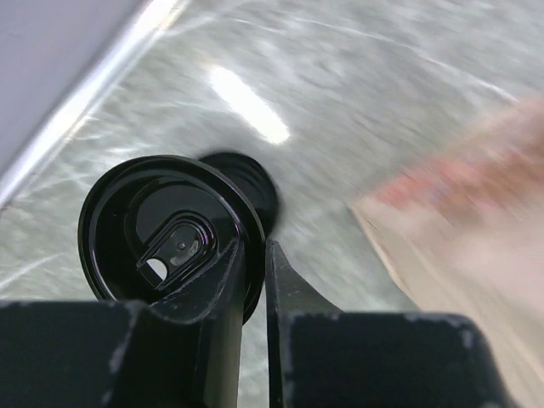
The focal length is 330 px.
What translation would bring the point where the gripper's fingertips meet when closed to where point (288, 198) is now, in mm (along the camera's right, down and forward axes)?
(25, -26, 203)

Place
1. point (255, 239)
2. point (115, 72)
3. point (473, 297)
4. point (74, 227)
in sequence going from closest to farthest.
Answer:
point (255, 239) → point (473, 297) → point (115, 72) → point (74, 227)

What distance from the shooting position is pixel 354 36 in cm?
32.6

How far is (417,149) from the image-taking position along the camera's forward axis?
35.3 cm

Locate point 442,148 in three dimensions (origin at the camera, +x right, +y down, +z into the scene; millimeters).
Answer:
(183, -62, 352)

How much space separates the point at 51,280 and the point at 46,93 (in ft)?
0.63

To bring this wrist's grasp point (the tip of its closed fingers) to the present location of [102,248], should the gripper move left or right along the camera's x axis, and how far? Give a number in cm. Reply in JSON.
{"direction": "left", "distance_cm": 7.6}

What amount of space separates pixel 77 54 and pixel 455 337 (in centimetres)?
36.5

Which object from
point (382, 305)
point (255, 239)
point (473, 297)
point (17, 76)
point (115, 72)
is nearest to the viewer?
point (255, 239)

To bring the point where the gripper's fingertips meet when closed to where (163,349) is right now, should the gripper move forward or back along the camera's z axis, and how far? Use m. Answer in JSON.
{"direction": "back", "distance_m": 0.113}

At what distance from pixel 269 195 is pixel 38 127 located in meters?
0.23

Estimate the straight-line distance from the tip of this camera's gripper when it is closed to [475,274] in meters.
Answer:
0.11

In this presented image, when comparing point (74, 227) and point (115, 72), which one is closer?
point (115, 72)

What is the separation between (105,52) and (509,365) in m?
0.39

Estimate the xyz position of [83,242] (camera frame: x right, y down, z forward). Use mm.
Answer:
(-89, 17, 157)

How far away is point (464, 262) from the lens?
0.17 metres

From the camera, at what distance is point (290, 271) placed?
0.339 ft

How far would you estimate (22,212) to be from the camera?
335mm

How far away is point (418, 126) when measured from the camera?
34.8cm

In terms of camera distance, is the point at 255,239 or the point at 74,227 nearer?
the point at 255,239

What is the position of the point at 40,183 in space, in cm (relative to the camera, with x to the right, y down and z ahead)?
(-23.1, -2.3, 33.1)

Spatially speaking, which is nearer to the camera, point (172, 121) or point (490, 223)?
point (490, 223)

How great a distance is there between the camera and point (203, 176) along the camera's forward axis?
0.495 feet

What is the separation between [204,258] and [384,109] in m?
0.26

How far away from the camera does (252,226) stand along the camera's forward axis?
0.495 feet

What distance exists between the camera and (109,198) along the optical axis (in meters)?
0.15

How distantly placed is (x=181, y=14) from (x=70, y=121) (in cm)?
14.9
